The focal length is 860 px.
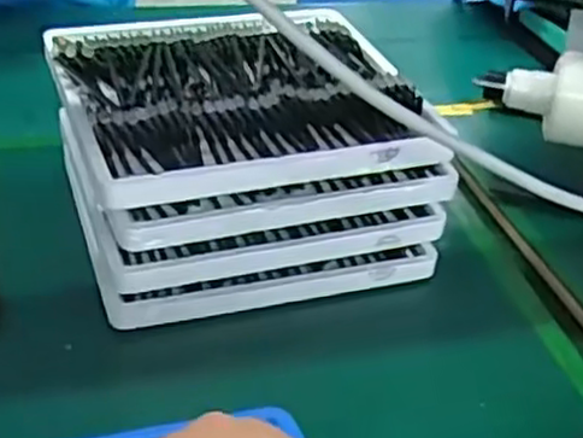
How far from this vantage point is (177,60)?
569mm

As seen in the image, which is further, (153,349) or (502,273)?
(502,273)

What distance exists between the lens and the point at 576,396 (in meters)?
0.516

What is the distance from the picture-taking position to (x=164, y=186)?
0.492m

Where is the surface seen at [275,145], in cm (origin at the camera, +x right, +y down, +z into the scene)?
(-1.0, -4.4, 52.2)

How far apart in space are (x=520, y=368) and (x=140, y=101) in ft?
0.946

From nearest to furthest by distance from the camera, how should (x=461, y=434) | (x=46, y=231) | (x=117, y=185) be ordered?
(x=117, y=185)
(x=461, y=434)
(x=46, y=231)

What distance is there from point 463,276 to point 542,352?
7.7 centimetres

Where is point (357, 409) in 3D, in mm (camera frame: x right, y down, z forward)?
(42, 123, 551)

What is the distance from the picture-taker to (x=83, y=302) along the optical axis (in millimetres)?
553

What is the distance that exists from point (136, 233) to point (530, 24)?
666 millimetres

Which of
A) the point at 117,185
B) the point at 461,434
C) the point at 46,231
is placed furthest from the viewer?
the point at 46,231

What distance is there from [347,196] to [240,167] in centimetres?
7.2

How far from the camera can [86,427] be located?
512mm

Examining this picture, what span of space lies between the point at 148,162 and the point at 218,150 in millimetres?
43

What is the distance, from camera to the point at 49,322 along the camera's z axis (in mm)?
541

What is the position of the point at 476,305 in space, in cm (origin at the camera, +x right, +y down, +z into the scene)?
(12.4, 5.8, 57.1)

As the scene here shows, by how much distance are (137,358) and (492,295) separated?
238 millimetres

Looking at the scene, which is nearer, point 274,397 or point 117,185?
point 117,185

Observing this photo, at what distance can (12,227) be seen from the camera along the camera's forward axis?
601 millimetres

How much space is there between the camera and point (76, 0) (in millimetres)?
1039

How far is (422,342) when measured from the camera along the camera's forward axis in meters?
0.558

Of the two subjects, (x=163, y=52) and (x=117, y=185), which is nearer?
(x=117, y=185)
